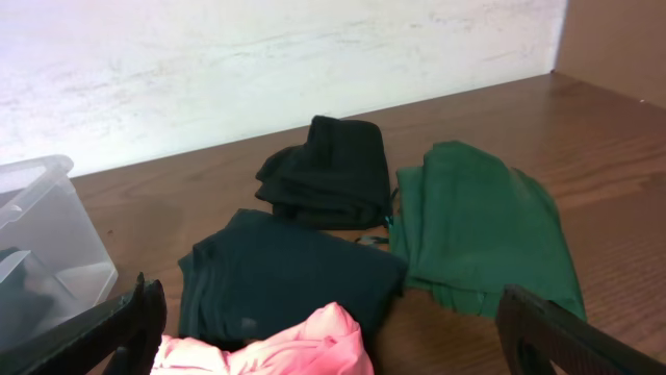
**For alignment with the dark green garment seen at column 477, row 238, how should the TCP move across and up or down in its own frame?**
11.4 cm to the right, then 7.5 cm down

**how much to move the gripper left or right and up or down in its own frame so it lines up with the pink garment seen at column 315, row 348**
0.9 cm to the left, then 10.5 cm down

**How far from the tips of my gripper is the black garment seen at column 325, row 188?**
~25.0 cm

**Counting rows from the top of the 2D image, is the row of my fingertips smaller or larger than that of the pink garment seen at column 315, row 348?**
Smaller

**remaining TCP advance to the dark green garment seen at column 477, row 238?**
~15.1 cm

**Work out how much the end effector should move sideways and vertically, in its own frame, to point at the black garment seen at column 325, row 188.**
0.6 cm to the left, then 7.3 cm down

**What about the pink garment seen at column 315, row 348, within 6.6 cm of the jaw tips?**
No

